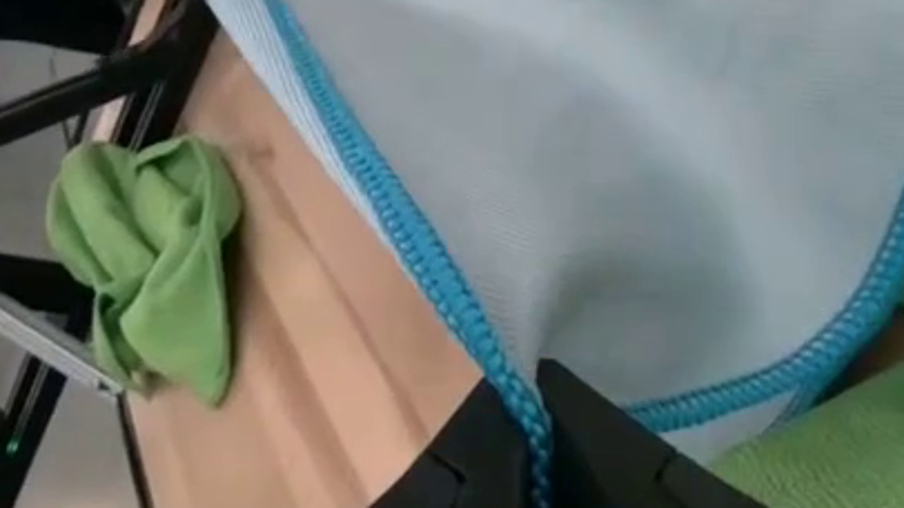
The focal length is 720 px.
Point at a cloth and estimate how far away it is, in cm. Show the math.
Pixel: (143, 208)
Endpoints: (133, 384), (147, 148)
Span in the image = √((147 - 133)² + (384 - 148)²) = 236 px
Actual span ≈ 16.8 cm
Depth = focal length · actual span / span in the image = 720 · 16.8 / 236 = 51.3 cm
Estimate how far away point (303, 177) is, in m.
0.40
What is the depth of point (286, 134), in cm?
42.7
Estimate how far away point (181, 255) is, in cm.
42.8
